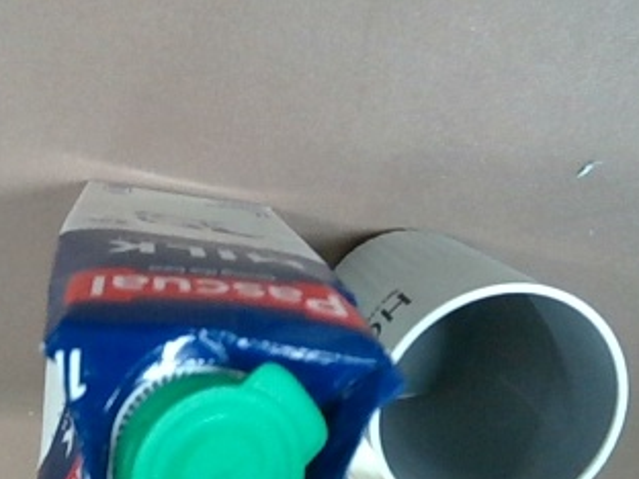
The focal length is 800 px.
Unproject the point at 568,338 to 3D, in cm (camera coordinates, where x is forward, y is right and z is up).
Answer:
(26.7, 7.9, -3.2)

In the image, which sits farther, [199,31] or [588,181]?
[588,181]

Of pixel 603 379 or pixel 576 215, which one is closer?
pixel 603 379

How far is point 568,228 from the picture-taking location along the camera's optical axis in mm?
346

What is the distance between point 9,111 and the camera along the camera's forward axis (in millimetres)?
289

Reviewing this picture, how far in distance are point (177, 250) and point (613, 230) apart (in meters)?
0.23

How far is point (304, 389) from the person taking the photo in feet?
0.46

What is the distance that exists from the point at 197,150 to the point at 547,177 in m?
0.14

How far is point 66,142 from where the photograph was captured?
0.971ft

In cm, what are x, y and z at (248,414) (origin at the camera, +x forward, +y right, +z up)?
(12.8, -1.2, -2.9)

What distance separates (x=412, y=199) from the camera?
12.97 inches

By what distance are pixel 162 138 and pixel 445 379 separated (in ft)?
0.49

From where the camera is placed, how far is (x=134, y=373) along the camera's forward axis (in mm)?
130

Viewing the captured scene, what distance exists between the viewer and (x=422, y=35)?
31.7 centimetres

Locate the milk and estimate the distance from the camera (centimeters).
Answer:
(166, 363), 13.2 centimeters

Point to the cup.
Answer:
[504, 404]

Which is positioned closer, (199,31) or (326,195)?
(199,31)

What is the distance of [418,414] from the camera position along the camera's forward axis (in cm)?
32.1

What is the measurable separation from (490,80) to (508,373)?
0.11 metres
